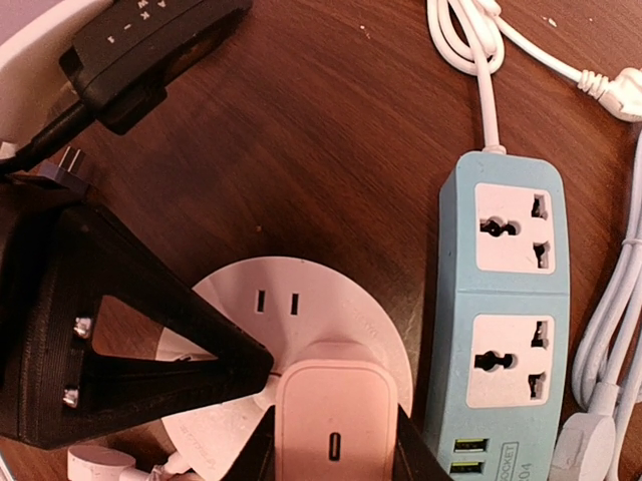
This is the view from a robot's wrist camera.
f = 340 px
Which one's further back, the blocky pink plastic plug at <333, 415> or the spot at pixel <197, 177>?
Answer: spot at pixel <197, 177>
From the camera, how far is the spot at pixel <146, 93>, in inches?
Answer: 2.9
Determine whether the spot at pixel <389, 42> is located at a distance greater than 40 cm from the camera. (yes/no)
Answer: no
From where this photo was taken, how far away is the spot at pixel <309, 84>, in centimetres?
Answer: 17.7
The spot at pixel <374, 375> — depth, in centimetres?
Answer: 7.1
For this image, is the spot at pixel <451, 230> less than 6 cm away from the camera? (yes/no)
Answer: no
